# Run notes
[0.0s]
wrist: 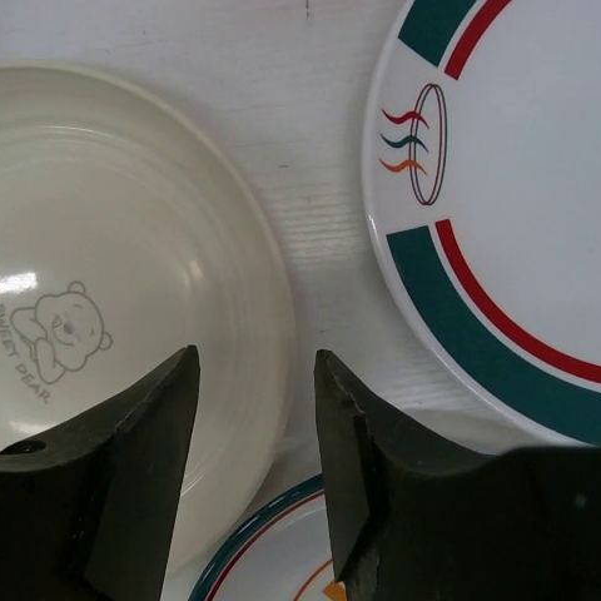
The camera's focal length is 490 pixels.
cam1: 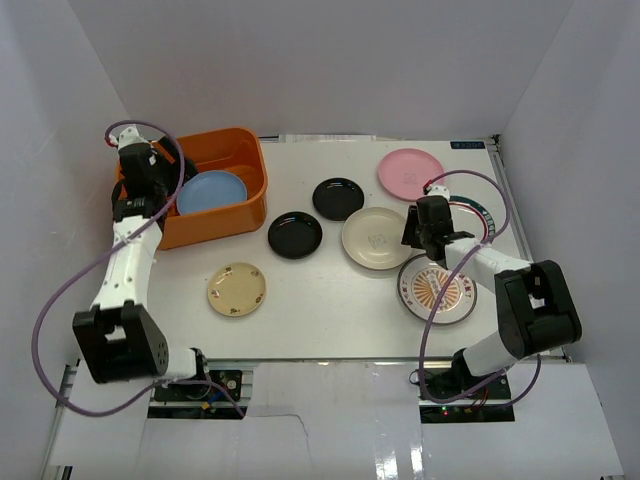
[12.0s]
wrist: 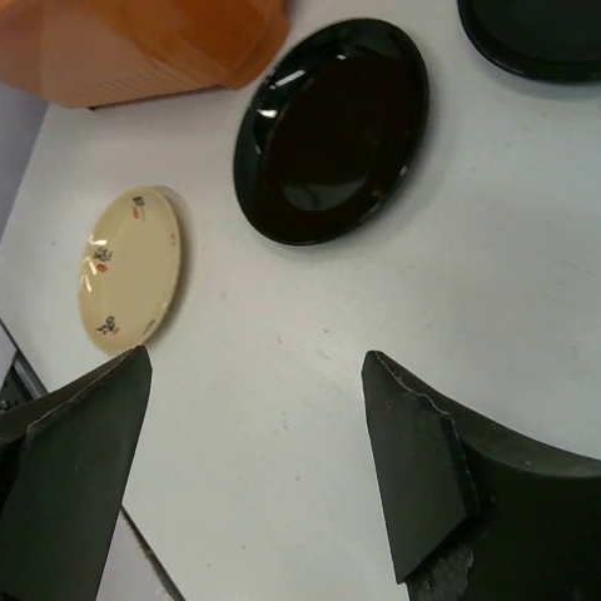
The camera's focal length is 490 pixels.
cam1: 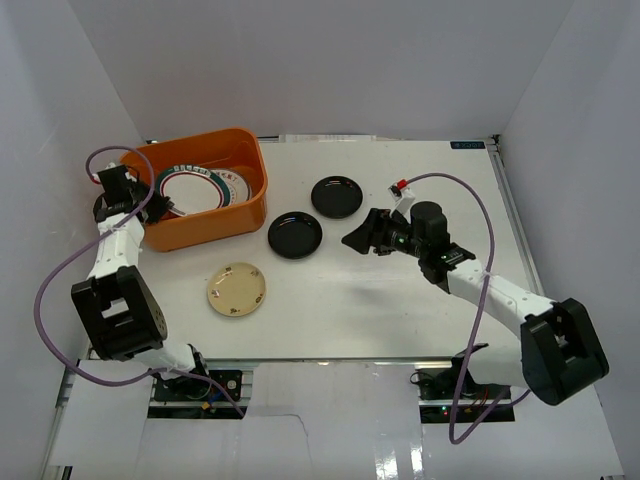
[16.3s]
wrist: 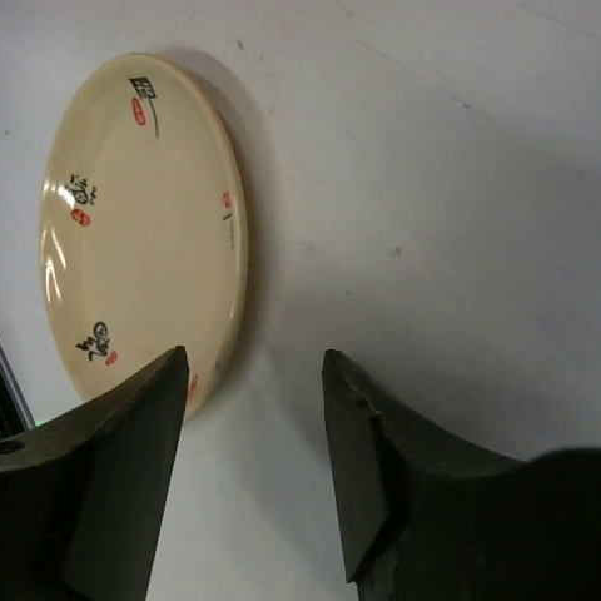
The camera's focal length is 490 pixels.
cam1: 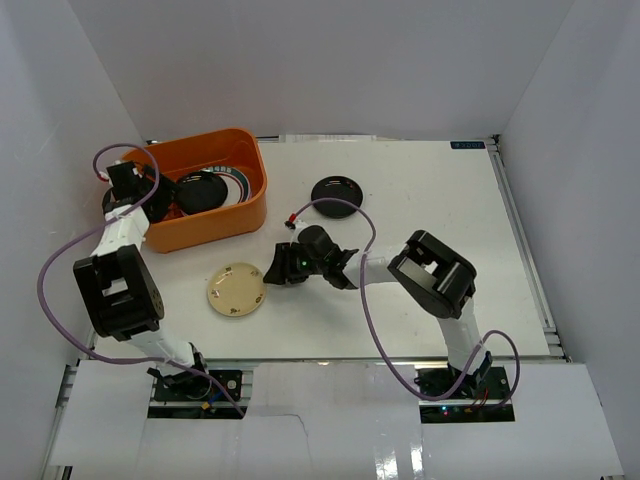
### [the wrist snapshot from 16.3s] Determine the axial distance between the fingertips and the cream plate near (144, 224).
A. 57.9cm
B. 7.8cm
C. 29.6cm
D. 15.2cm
B

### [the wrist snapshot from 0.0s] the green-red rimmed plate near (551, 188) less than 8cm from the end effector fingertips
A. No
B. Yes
A

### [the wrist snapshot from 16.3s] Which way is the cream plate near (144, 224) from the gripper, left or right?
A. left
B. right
A

